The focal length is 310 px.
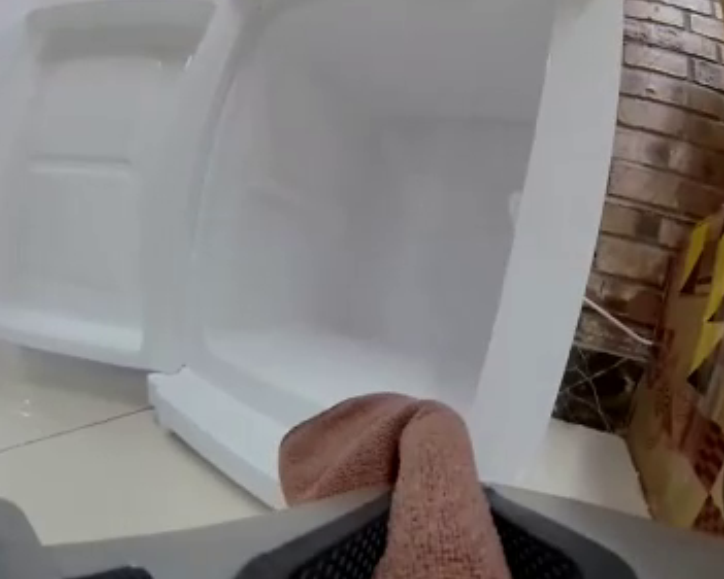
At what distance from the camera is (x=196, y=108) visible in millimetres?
243

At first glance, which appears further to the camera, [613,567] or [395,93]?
[395,93]

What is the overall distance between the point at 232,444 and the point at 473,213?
0.288 meters

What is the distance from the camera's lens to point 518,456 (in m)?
0.132

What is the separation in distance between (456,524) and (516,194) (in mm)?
293

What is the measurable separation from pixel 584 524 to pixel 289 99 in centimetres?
35.4

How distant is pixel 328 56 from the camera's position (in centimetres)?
27.4

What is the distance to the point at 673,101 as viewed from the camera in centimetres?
26.6

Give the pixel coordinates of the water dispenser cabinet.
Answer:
(378, 184)

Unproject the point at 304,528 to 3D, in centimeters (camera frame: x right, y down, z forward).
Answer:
(-1.8, 6.2, 7.0)

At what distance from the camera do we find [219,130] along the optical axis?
0.843 ft

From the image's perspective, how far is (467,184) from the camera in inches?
12.06

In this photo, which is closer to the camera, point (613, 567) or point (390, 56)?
point (613, 567)

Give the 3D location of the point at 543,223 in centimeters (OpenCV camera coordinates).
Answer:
(8.3, -3.3, 12.8)

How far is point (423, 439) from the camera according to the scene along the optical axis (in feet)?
0.319

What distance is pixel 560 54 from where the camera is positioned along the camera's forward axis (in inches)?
4.86

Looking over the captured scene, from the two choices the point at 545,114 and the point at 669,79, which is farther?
the point at 669,79

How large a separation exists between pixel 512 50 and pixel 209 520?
15.56 inches
